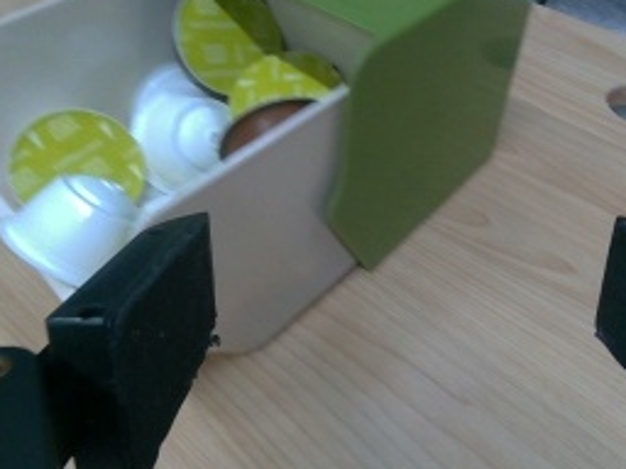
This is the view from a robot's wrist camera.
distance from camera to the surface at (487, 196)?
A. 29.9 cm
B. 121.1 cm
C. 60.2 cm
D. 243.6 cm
A.

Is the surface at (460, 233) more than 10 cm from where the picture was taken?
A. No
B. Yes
B.

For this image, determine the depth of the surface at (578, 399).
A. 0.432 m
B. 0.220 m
B.

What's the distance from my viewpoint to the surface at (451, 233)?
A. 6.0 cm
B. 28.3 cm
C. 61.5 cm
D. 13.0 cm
B.

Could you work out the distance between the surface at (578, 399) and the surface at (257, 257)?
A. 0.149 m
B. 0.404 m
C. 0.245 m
A.

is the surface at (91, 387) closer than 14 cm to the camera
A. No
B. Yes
B.

